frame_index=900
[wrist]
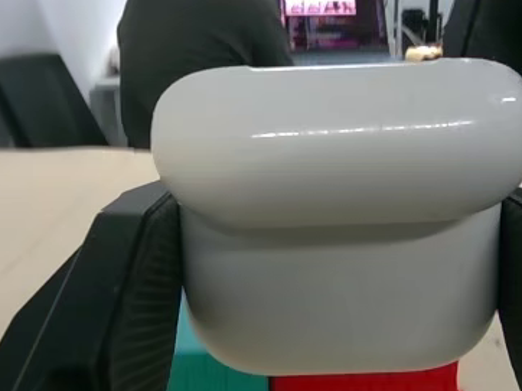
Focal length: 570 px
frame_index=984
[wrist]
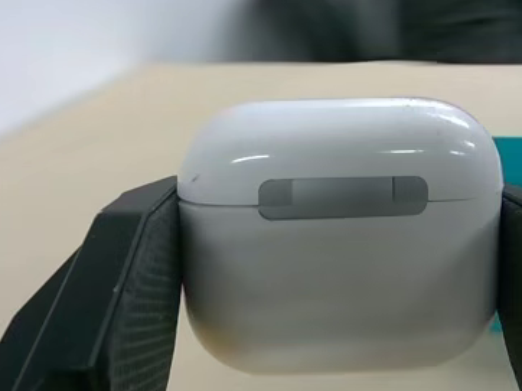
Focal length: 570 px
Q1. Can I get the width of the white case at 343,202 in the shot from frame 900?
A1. 4.8 centimetres.

